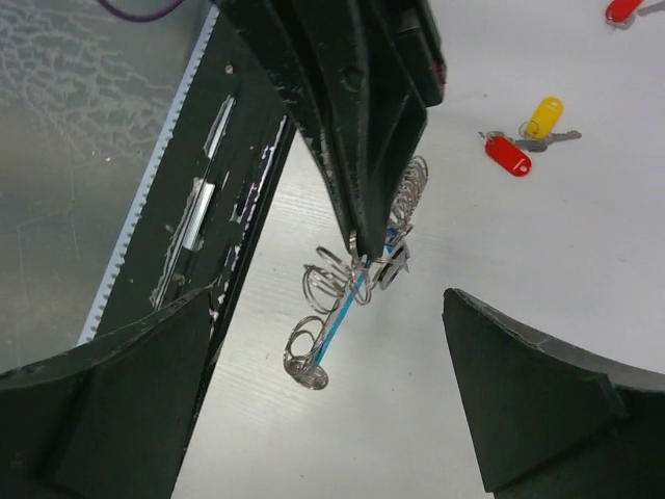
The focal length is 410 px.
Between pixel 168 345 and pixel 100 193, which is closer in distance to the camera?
pixel 168 345

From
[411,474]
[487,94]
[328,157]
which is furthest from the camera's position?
[487,94]

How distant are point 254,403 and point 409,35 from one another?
1.049ft

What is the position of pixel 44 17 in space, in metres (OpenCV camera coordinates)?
(-0.342, -0.277, 0.478)

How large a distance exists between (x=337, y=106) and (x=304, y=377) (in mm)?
126

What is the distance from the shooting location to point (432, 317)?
14.39 inches

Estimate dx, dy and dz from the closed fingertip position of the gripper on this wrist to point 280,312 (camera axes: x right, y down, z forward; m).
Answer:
(-0.047, 0.041, 0.231)

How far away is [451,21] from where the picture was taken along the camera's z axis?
42.5 cm

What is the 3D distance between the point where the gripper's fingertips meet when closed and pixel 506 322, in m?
0.064

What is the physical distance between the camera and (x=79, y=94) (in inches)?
17.72

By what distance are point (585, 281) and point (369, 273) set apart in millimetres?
258

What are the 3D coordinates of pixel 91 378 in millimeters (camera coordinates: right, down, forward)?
(-44, 23, 74)

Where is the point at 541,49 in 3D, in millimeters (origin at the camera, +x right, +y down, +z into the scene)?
(213, -204, 407)

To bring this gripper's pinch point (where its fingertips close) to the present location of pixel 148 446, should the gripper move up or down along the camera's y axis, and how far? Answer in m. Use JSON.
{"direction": "down", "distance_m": 0.030}

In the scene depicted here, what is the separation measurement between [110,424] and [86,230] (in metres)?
0.398

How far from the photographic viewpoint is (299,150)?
41.3 centimetres

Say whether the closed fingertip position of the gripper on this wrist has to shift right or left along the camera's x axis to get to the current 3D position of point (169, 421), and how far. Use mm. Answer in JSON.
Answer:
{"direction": "left", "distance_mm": 42}

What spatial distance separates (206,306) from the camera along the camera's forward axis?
14.2 centimetres

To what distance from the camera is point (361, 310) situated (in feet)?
1.225

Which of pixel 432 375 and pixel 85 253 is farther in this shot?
pixel 85 253

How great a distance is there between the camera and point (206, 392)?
0.373m

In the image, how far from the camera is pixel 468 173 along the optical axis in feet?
1.277

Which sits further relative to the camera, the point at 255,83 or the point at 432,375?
the point at 255,83

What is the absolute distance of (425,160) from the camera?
0.394 meters

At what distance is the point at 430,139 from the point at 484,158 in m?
0.055

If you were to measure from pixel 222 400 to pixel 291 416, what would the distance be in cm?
6.5

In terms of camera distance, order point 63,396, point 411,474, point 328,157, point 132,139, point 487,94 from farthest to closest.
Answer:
point 132,139
point 487,94
point 411,474
point 328,157
point 63,396
